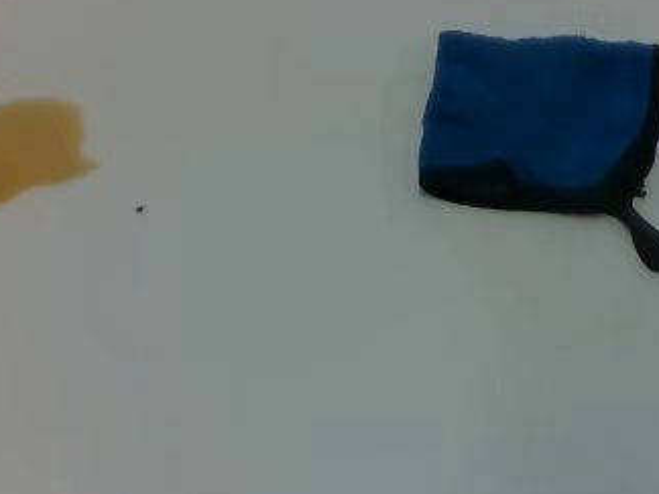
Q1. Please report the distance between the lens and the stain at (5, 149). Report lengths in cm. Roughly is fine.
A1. Approximately 64 cm.

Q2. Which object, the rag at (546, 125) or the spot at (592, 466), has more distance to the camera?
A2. Looks like the rag at (546, 125).

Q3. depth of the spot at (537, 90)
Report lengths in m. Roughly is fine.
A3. Approximately 0.62 m.

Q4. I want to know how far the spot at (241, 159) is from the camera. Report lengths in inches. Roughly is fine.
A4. Roughly 24 in.

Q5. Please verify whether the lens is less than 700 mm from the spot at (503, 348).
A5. Yes

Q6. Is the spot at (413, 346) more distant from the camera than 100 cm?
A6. No

